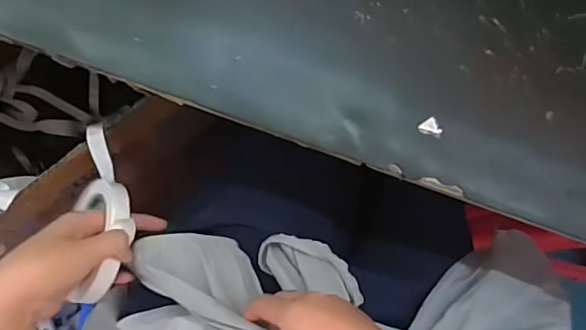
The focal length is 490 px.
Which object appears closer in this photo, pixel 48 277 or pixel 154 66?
pixel 154 66

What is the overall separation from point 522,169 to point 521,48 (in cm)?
8.6

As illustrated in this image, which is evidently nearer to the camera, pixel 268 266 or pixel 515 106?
pixel 515 106

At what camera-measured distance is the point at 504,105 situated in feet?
1.114

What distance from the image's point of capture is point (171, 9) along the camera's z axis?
0.336m

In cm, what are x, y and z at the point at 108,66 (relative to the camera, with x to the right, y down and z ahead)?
(-12.0, -6.4, 33.3)

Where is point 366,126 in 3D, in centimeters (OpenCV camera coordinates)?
(5.1, -2.6, 33.5)

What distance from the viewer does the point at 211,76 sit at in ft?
1.089

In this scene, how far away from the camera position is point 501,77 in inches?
13.36

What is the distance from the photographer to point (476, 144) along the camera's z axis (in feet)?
1.098

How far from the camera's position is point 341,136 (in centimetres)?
33.6

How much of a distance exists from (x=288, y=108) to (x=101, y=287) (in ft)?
0.728

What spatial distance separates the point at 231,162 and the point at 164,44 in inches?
11.60

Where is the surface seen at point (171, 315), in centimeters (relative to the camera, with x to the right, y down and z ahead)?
(-10.8, 13.5, 44.1)

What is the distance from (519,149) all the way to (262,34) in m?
0.196

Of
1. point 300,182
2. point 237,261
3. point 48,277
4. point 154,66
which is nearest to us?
point 154,66

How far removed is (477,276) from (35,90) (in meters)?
0.723

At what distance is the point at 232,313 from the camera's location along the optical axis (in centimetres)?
40.4

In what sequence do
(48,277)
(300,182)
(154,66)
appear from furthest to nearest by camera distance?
1. (300,182)
2. (48,277)
3. (154,66)

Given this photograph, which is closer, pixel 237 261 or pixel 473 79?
pixel 473 79

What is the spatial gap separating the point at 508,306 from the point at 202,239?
0.311 metres

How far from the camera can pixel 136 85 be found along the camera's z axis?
34.4cm

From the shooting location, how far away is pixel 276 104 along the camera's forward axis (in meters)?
0.338
